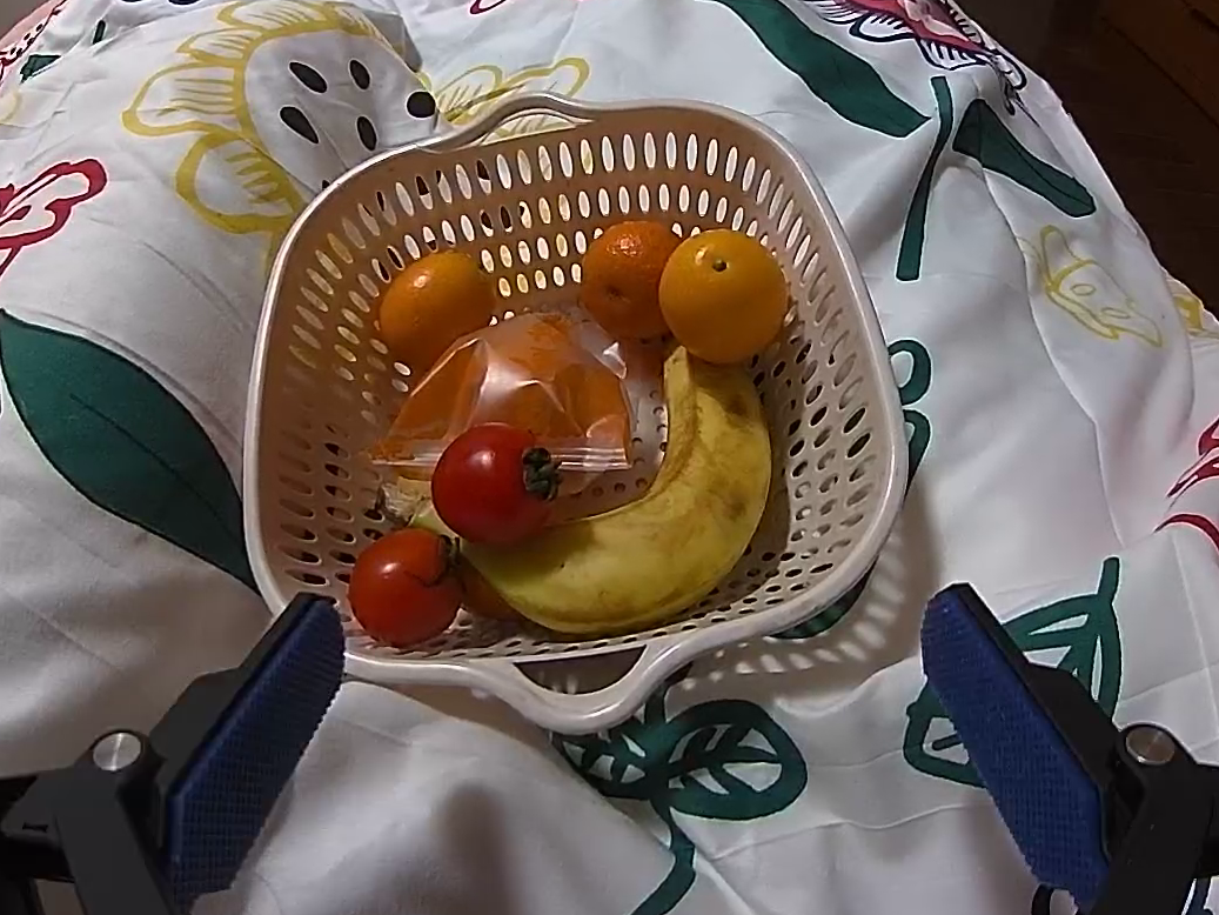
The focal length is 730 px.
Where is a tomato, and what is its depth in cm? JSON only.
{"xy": [497, 481], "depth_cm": 16.3}
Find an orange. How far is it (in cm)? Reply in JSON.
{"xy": [719, 289], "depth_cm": 19.6}
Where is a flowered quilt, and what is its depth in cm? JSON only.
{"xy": [758, 910], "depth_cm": 13.6}
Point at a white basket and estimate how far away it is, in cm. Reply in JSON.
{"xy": [530, 199], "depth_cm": 23.8}
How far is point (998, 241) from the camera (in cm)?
26.8
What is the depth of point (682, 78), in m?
0.327
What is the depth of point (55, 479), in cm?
12.1
